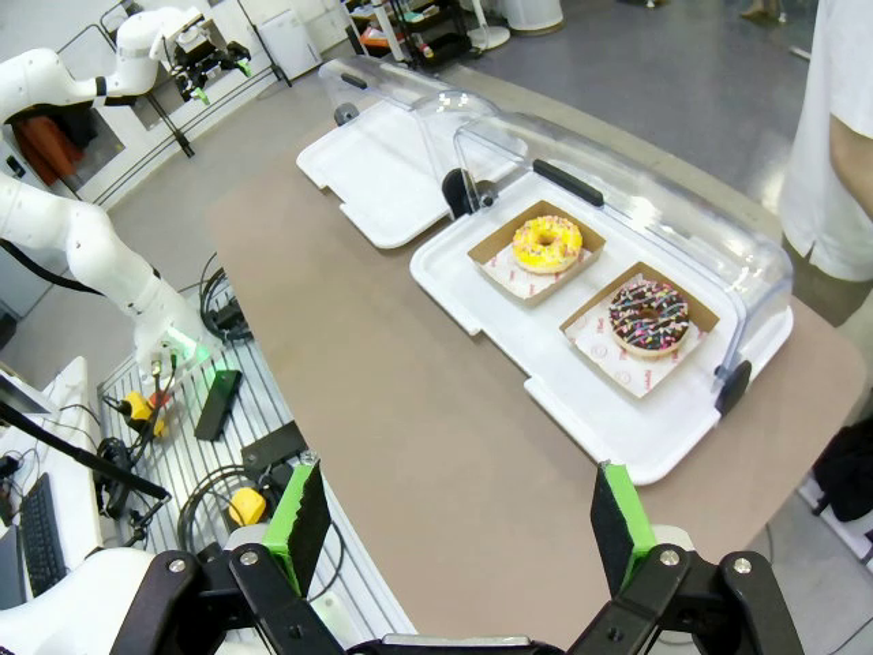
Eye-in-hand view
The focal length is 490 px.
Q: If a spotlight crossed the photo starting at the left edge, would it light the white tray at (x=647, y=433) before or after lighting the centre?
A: after
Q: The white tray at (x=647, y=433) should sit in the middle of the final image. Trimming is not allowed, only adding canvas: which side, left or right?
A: right
